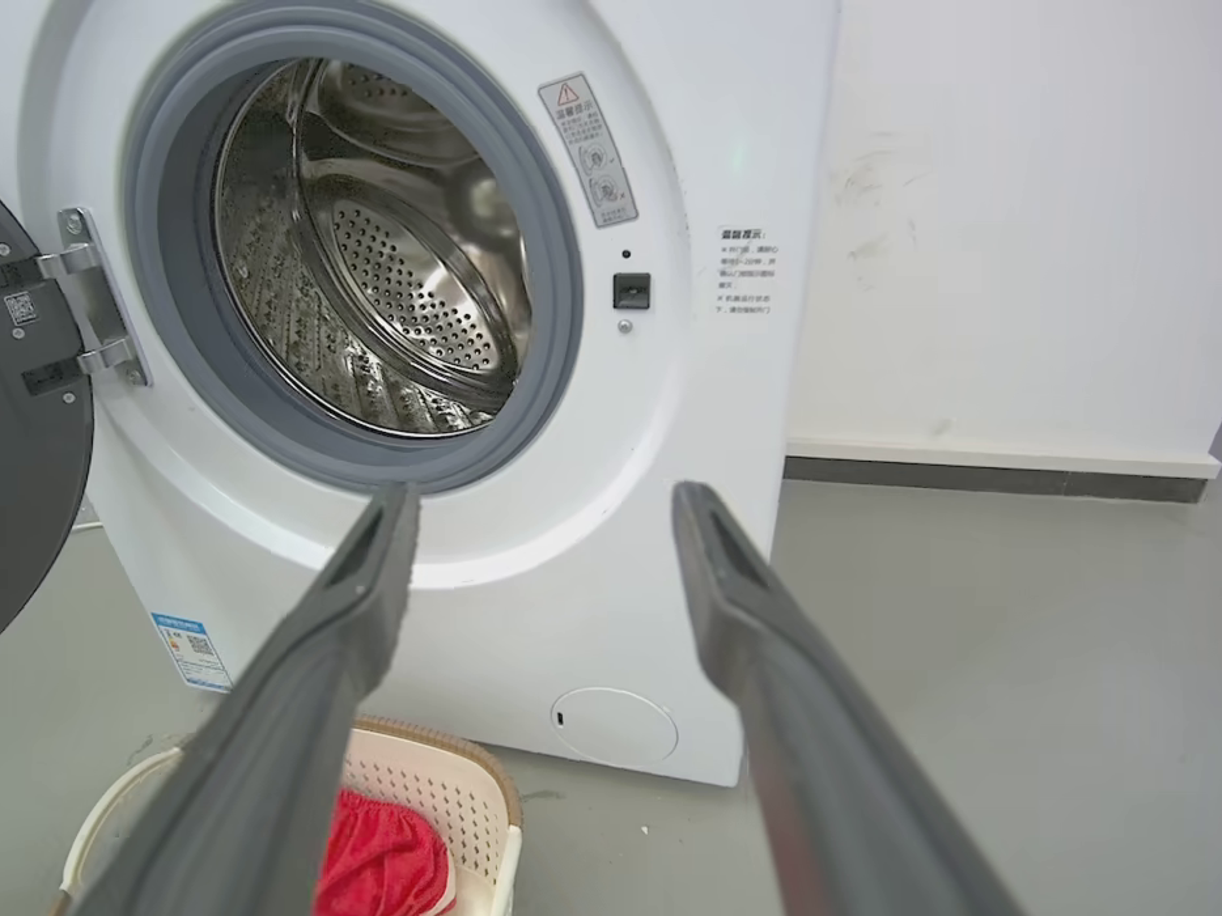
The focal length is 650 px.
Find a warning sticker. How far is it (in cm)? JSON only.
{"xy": [569, 100], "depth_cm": 35.7}
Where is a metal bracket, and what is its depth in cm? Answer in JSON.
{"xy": [75, 266], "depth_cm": 48.1}
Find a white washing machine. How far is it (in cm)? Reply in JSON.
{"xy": [267, 257], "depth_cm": 77.5}
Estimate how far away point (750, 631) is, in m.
0.085
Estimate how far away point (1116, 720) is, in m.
0.654
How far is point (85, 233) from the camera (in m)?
0.485
